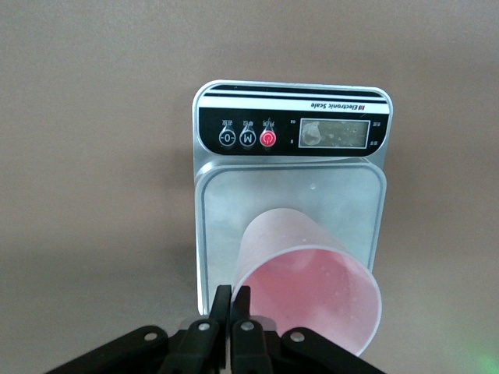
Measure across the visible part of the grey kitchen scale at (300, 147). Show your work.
Actual size ≈ 14.1 cm
Edges: (195, 197), (385, 192)
Size in pixels = √((385 - 195)² + (197 - 192)²) = 190 px
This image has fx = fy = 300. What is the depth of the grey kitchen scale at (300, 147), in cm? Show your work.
Depth = focal length · actual size / size in pixels = 300 · 14.1 / 190 = 22.3 cm
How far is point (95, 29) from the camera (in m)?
0.195
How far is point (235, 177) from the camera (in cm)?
21.1
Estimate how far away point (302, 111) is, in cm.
20.8
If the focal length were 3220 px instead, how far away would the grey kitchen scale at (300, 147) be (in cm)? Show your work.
Depth = focal length · actual size / size in pixels = 3220 · 14.1 / 190 = 239.0 cm
